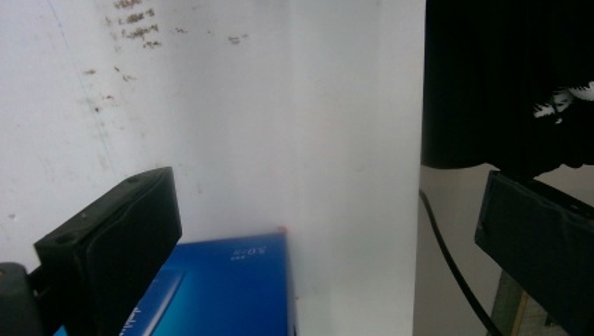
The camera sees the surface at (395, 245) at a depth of 338 millimeters.
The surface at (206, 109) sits 273 millimeters from the camera.
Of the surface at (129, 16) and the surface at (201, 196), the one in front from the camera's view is the surface at (129, 16).
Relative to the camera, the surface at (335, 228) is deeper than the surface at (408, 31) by 66 millimeters.
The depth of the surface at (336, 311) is 369 millimeters.
